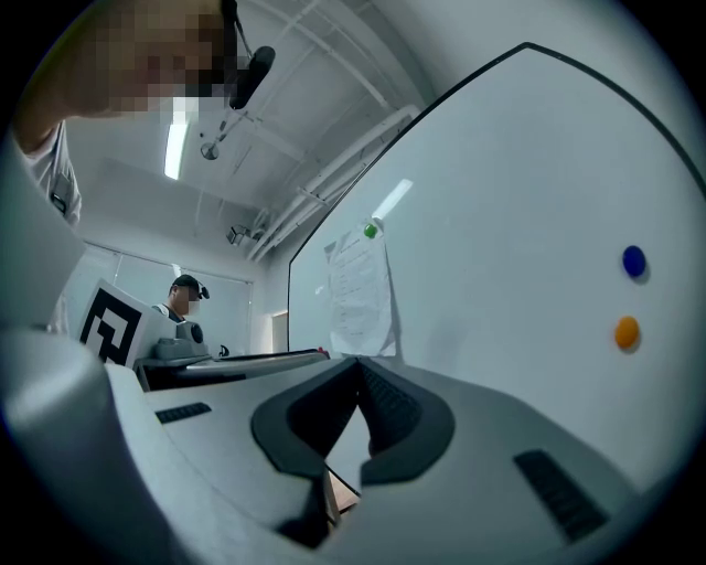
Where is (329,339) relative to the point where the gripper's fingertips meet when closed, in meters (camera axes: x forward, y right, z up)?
(0.333, -0.065, -0.108)

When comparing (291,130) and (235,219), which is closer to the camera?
(291,130)

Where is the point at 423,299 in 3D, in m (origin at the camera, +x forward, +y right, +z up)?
(0.240, 0.101, -0.029)

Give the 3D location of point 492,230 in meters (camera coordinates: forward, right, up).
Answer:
(0.169, 0.170, 0.063)

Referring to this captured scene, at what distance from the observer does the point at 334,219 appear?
1.689 feet

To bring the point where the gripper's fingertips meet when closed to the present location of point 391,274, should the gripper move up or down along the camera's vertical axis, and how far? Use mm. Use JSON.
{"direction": "up", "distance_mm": 64}

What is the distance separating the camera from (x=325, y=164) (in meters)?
2.016

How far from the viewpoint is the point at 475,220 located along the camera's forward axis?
18.7 cm

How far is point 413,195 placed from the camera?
0.907ft

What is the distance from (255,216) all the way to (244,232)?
0.643m

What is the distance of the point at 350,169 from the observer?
1.520 metres

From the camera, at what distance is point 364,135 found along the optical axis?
3.853ft

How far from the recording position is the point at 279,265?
277.3cm

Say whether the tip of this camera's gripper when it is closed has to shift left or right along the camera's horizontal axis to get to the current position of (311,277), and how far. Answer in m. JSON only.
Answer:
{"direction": "left", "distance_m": 0.155}

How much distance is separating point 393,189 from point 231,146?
2758mm

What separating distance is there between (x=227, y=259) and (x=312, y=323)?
305.6cm

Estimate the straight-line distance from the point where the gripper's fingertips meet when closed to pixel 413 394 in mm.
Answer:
55

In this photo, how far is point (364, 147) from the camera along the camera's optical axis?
4.528 feet

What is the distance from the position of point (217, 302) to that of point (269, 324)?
1.000m

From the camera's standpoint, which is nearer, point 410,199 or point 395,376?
point 395,376

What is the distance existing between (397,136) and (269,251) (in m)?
3.480

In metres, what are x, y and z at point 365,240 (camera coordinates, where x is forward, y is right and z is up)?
(0.369, 0.022, 0.091)

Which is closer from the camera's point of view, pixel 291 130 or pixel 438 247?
pixel 438 247

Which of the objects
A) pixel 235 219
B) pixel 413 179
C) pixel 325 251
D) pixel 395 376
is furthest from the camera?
pixel 235 219

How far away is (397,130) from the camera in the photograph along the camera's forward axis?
1.221 m

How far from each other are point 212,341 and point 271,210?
233.1 cm

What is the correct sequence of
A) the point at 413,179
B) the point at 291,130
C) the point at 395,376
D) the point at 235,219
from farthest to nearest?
the point at 235,219, the point at 291,130, the point at 413,179, the point at 395,376
